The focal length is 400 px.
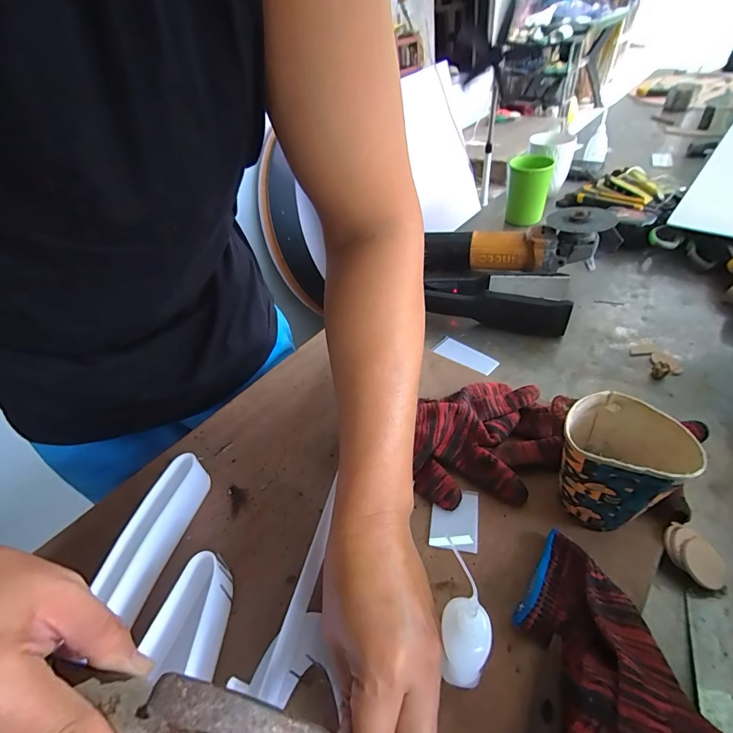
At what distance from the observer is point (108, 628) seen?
21.7cm

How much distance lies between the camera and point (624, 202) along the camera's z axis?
681mm

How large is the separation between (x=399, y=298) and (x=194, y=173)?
160 mm

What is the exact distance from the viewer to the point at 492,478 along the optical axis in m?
0.35

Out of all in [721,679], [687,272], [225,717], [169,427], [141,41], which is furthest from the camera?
[687,272]

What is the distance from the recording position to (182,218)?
263mm

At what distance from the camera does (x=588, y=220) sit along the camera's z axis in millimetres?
527

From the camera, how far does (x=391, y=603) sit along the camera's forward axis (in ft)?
0.74

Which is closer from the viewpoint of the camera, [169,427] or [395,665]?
[395,665]

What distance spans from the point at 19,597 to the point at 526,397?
1.297ft

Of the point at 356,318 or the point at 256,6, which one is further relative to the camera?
the point at 356,318

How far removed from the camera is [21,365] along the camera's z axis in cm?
40.7

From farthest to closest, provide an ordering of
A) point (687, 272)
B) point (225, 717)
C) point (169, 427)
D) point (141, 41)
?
point (687, 272), point (169, 427), point (141, 41), point (225, 717)

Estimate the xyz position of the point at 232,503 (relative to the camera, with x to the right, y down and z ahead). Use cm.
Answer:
(-12.7, 12.9, 37.4)

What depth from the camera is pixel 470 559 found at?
0.32 m

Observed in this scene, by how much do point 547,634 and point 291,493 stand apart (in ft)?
0.75

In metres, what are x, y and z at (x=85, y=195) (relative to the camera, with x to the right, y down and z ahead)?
(-0.148, -0.090, 0.209)

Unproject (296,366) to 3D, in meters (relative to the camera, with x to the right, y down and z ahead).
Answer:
(-0.088, 0.000, 0.497)

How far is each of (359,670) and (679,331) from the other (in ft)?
1.75

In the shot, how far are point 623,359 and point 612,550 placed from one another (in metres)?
0.26

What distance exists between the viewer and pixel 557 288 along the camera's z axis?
0.52 metres

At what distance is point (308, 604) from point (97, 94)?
0.34 m

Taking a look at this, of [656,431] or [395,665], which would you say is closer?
[395,665]
